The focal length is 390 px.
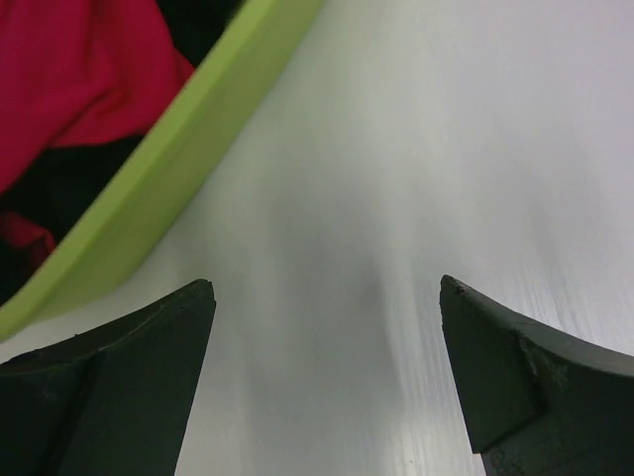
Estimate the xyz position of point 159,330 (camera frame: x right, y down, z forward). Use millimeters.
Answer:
(-43, 24, 102)

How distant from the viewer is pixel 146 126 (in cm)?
18.2

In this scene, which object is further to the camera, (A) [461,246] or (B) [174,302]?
(A) [461,246]

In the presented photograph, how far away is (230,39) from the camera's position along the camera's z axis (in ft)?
0.463

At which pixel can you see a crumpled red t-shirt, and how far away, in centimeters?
[79, 69], 17.0 centimeters

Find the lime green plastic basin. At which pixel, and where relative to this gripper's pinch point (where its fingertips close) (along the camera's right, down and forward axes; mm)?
(167, 188), offset (-68, -41, 19)

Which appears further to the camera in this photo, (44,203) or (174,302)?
(44,203)

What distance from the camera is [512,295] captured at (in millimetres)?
189

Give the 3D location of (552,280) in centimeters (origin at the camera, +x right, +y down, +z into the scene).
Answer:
(11.3, 2.0, 18.8)

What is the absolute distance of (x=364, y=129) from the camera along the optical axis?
0.703 ft

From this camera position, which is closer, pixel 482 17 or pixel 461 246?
pixel 461 246

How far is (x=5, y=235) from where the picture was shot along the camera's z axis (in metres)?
0.189

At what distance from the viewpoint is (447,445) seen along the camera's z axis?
177mm

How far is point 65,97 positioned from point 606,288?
0.265 m

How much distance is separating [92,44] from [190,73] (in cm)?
4.4

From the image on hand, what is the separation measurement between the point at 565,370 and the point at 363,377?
0.127m

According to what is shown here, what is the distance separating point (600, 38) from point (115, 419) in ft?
0.923

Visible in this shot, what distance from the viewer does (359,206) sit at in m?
0.205

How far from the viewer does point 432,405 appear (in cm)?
18.2
